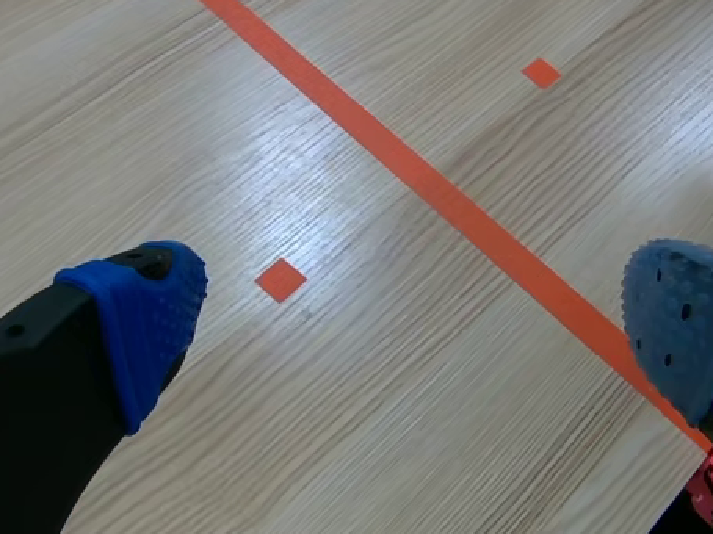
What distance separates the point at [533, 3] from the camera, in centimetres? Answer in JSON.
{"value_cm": 41.5}

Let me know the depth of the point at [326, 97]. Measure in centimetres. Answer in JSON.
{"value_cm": 38.2}

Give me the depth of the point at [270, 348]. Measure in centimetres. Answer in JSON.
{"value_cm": 31.8}

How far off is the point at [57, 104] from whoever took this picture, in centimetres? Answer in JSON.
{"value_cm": 38.0}

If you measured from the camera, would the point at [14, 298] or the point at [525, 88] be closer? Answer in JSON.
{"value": "point at [14, 298]"}

